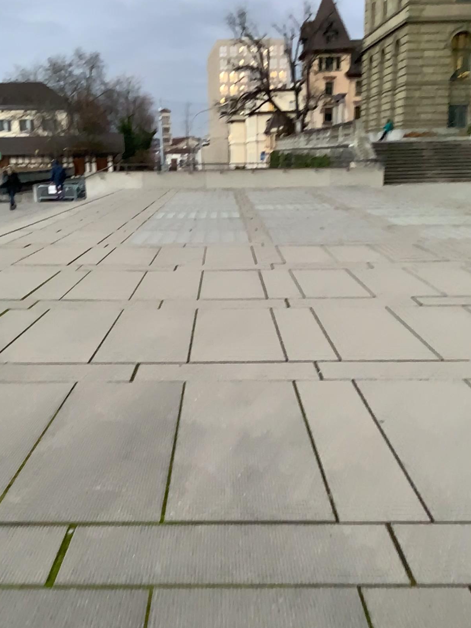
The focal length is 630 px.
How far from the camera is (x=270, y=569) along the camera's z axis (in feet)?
7.71

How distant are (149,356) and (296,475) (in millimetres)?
1993

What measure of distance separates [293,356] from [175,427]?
1490 millimetres

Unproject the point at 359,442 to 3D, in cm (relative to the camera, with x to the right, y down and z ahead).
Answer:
(66, 69, 338)

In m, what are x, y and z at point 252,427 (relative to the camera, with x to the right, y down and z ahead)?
(0.10, 0.65, 3.56)

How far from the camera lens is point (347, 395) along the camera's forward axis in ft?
13.3

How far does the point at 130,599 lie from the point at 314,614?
0.63 metres

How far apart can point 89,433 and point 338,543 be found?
5.14 feet

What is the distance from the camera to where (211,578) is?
2294mm

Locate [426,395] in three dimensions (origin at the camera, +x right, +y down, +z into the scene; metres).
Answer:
(1.22, 0.52, 4.05)

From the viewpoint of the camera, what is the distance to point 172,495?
2.86m

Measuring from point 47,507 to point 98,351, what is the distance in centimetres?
219

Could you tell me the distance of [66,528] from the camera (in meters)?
2.59

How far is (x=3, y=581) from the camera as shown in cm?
225

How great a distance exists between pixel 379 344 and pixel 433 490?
2.18 metres

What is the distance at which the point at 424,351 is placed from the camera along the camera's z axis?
4.85 m

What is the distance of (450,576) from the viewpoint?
2.32 m

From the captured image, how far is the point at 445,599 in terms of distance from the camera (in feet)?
7.21
